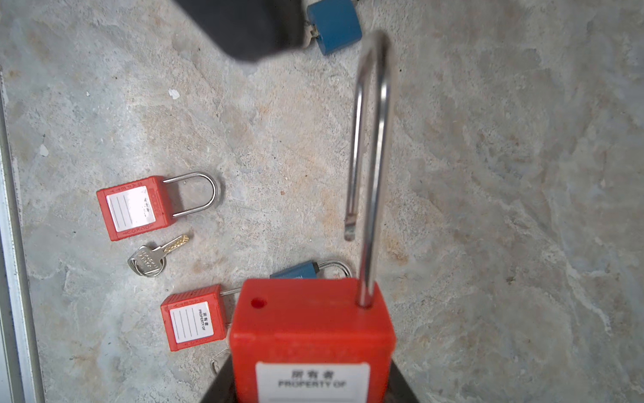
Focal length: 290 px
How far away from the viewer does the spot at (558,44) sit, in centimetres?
Roughly 29.0cm from the viewpoint.
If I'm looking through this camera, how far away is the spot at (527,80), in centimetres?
Approximately 28.7cm.
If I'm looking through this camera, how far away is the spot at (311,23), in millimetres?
241mm from the camera.
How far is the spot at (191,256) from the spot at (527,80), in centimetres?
Around 34.1cm.
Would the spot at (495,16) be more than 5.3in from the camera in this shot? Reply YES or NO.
YES
